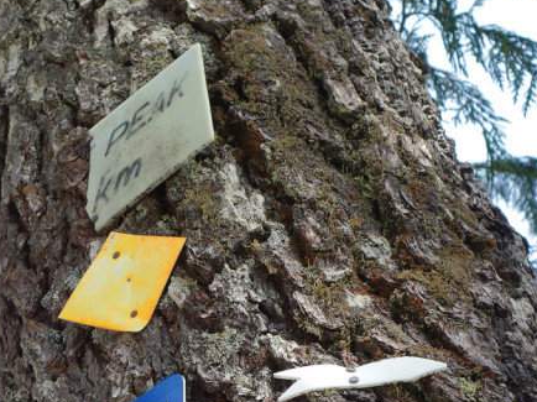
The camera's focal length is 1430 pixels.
Q1. Which item takes up more length in the real world, the white sign @ column 149, row 137 or the white plastic marker? Reply in plain English.
A1. I'd go with the white sign.

